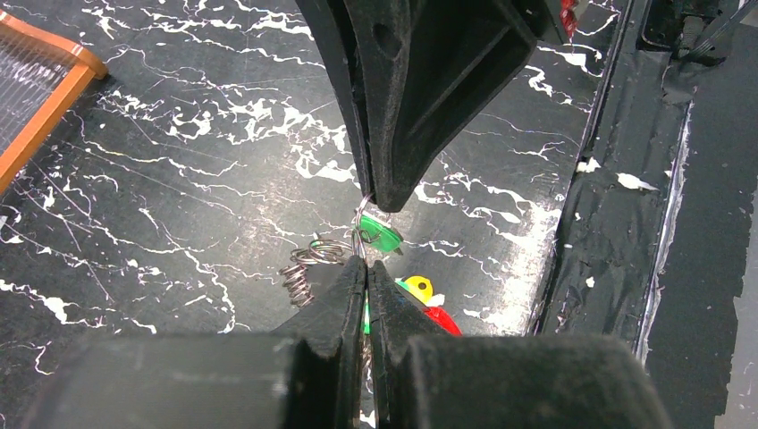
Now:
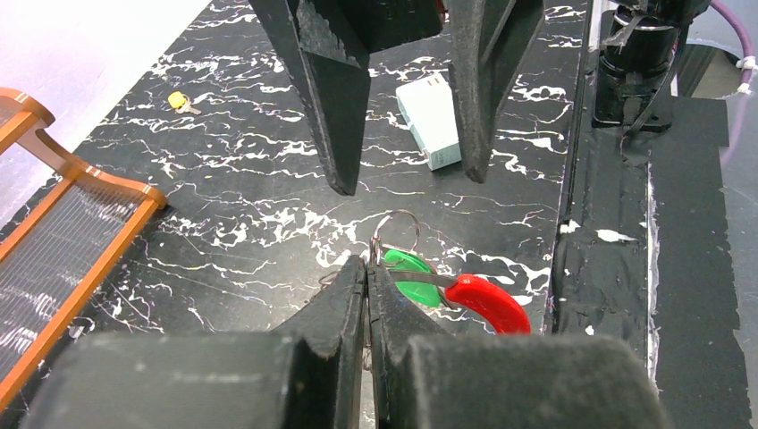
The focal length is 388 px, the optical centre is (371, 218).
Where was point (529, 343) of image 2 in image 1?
on the gripper
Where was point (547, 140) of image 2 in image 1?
[582, 57]
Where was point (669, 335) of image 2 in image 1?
[670, 296]
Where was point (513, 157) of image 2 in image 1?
[539, 73]
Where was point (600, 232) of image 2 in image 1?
[620, 176]
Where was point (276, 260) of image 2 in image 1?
[247, 162]
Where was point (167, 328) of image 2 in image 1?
[114, 230]
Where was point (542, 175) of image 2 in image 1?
[569, 100]
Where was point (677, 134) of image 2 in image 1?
[731, 72]
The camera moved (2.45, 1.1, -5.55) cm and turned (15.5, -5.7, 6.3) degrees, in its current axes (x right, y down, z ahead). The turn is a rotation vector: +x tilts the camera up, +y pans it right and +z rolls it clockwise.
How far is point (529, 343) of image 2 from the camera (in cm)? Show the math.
Match in image 1: it moves with the camera, so can't triangulate
Depth ≈ 3.3 cm
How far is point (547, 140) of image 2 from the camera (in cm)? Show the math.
Match in image 1: (582, 57)
Lens distortion: small
Without the rotation = (582, 57) rotated by (-15.5, 5.7, -6.3) degrees = (602, 141)
Disparity in x = 602 - 547 = 55 px
Pixels from centre = 602 - 371 = 231 px
Depth = (focal length · move right - pixels from centre · move ahead) / disparity = (388 · 2.45 - 231 · (-5.55)) / 55 = (950.6 - (-1282.05)) / 55 = 2232.65 / 55 = 40.6 cm
